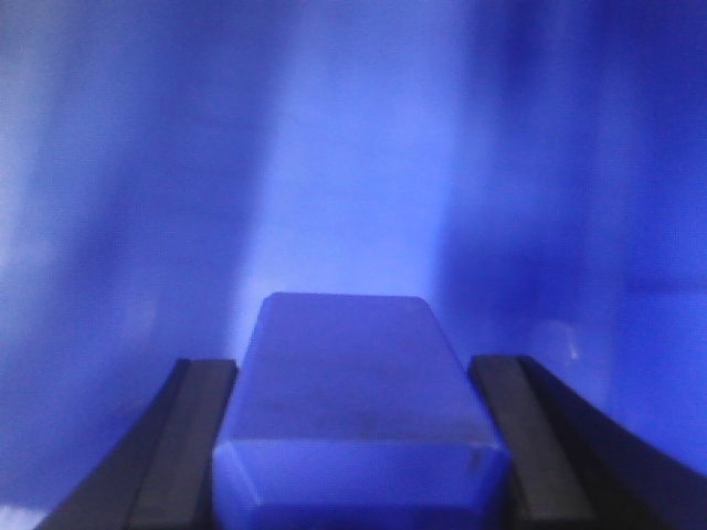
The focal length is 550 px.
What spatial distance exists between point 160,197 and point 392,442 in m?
0.27

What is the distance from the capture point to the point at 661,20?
0.36m

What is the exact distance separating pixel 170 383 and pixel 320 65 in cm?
28.2

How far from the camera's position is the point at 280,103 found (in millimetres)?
335

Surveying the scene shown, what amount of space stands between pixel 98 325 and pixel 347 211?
150mm

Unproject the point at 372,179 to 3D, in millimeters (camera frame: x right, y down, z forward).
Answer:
(11, -41, 330)

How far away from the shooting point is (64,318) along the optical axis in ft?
0.96

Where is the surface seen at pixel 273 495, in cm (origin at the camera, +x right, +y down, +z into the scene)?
(-1.1, 3.3, 7.3)

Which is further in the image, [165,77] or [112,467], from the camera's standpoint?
[165,77]

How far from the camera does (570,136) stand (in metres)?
0.37

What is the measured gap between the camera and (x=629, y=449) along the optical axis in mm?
78

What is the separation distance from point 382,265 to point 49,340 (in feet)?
0.60

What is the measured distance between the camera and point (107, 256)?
0.995ft

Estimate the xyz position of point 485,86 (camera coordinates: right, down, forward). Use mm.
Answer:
(87, -107, 366)

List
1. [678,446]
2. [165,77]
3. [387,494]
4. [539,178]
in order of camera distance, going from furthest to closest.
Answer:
[539,178] > [165,77] > [678,446] > [387,494]

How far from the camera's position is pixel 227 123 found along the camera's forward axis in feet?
1.08

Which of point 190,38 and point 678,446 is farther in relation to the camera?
point 190,38

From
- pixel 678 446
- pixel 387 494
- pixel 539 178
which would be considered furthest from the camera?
pixel 539 178

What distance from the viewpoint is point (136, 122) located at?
314mm

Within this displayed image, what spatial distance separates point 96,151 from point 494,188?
0.24 meters

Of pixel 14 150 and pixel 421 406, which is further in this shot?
pixel 14 150

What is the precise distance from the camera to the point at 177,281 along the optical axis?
308 mm
